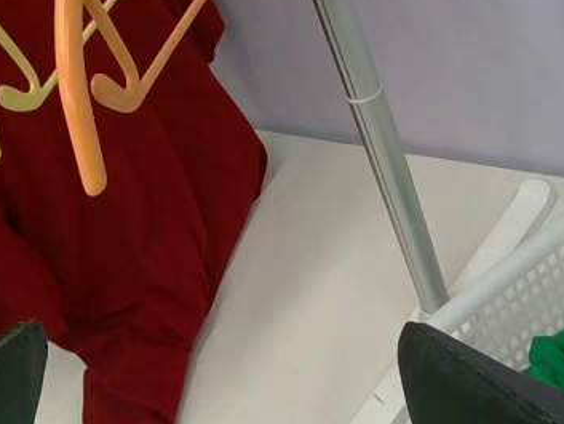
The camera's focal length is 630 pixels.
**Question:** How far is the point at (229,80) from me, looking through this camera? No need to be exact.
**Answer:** around 88 centimetres

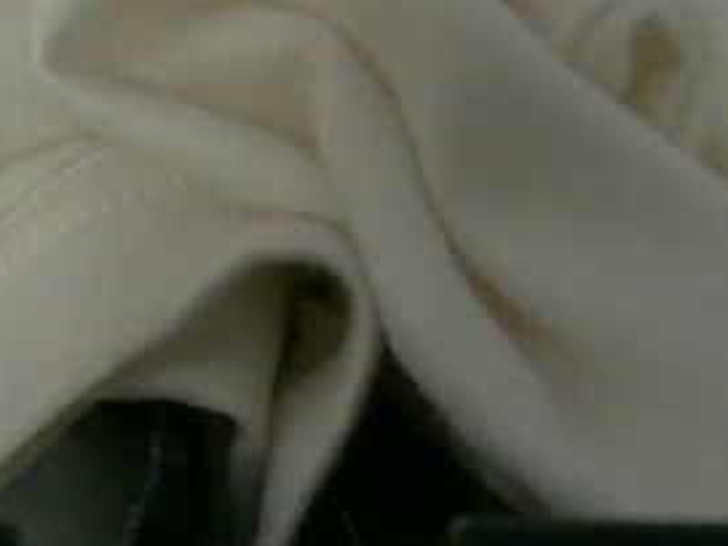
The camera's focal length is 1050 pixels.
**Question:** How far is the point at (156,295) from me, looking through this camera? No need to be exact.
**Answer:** around 9 centimetres

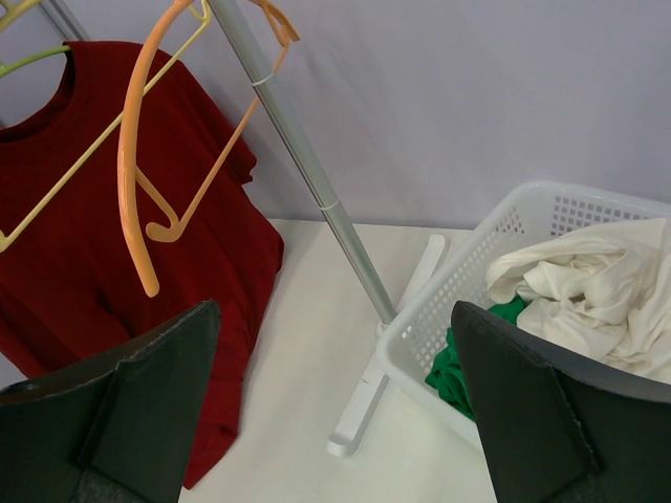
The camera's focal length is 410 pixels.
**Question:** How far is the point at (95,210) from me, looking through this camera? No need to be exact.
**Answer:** around 55 centimetres

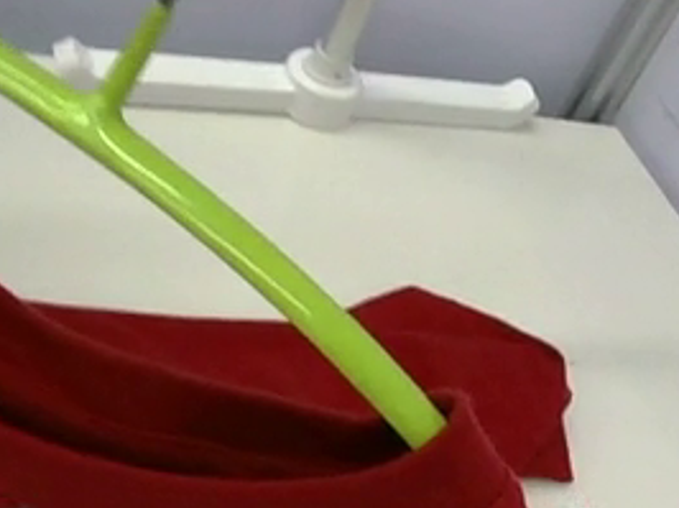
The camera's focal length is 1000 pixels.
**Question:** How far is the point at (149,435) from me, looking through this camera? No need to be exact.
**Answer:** around 20 centimetres

